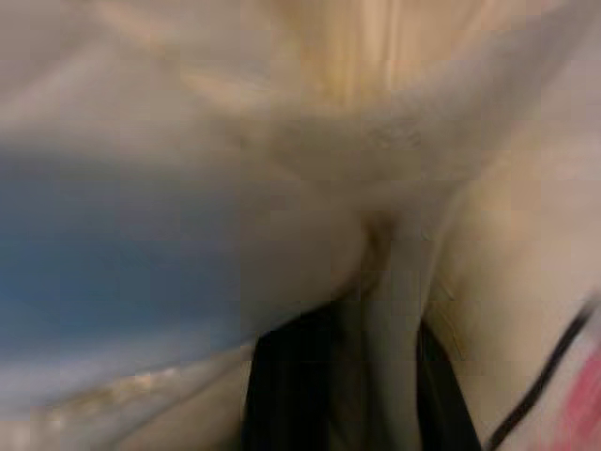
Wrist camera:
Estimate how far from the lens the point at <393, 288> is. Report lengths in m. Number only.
0.070
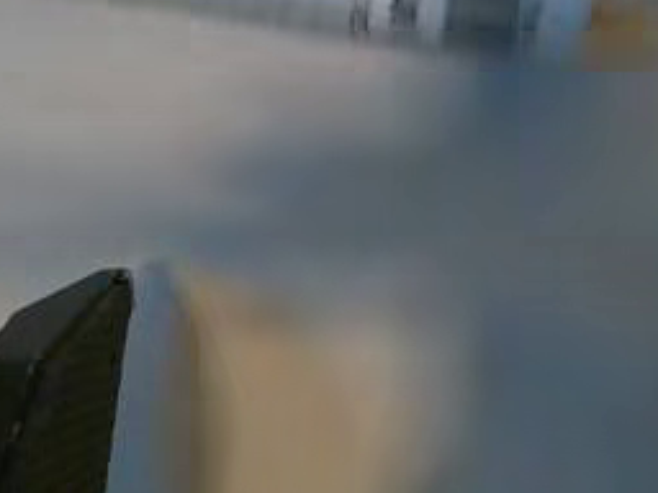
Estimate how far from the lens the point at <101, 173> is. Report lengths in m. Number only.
0.126
